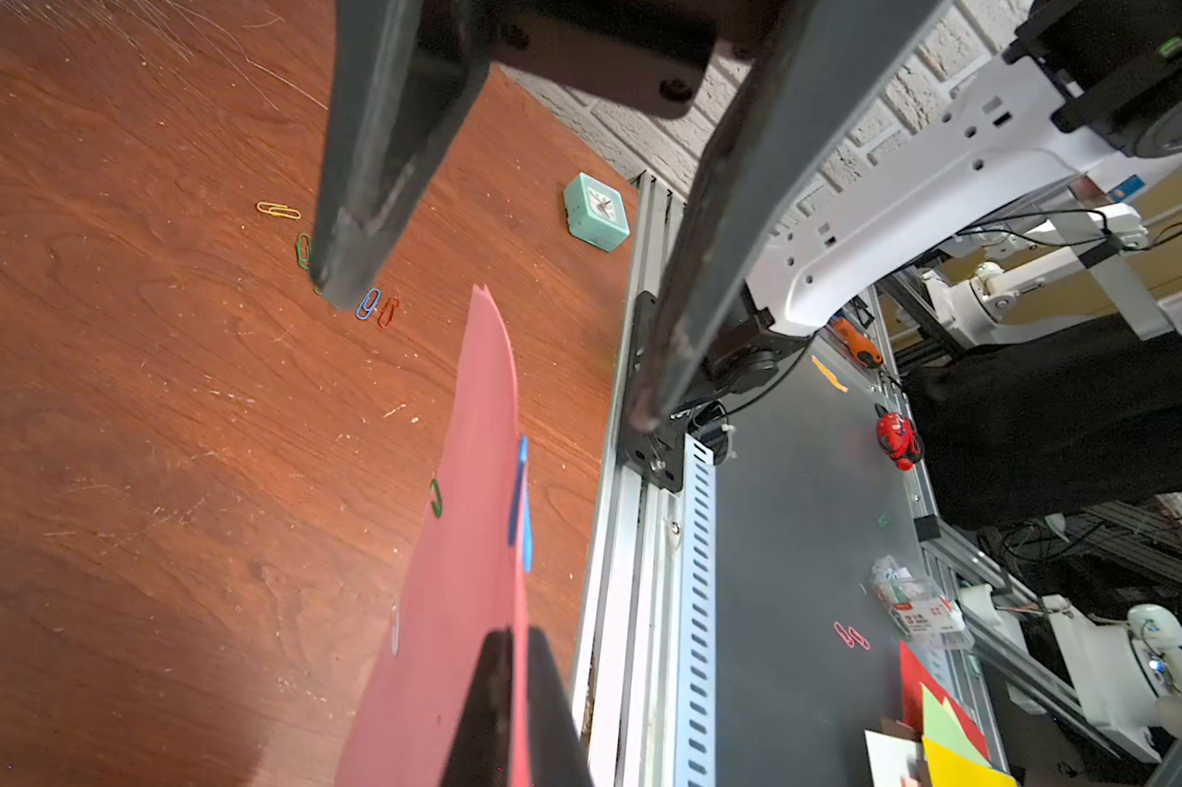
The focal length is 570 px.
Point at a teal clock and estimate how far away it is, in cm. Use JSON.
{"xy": [595, 212], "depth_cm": 56.2}
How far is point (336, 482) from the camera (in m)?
0.327
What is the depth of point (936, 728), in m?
0.520
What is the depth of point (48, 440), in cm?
26.1
